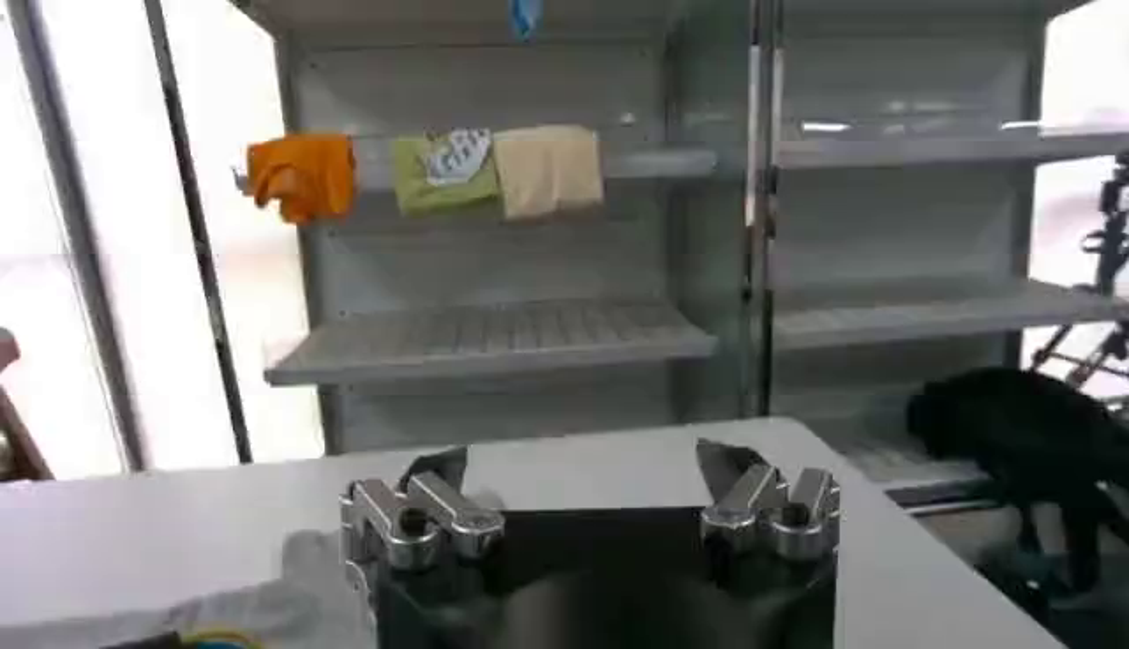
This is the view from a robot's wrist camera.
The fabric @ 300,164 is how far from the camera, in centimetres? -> 103.8 centimetres or so.
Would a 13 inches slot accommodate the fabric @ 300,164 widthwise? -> yes
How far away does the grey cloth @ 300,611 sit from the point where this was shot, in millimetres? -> 398 millimetres, roughly.
